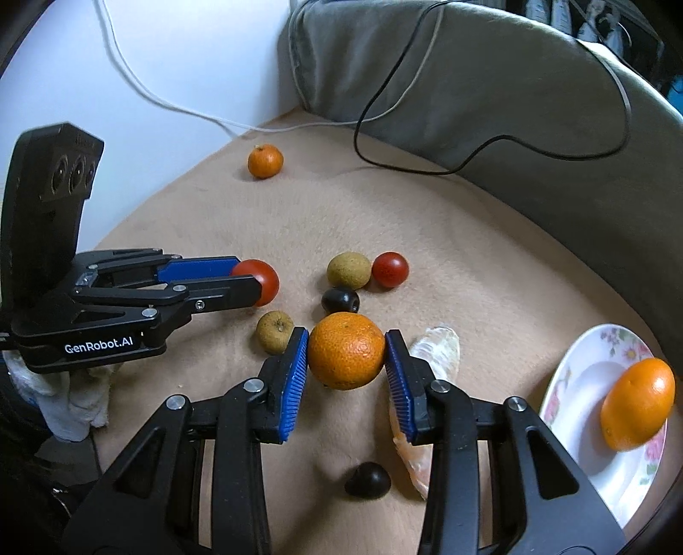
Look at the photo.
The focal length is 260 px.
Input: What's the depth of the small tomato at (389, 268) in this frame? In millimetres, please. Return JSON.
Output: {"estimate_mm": 173}
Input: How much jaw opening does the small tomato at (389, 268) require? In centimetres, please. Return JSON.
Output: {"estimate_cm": 2.5}
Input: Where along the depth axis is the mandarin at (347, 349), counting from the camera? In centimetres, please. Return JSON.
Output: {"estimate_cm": 10.1}
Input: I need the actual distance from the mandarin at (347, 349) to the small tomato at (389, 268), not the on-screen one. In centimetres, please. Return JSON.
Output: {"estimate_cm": 8.4}
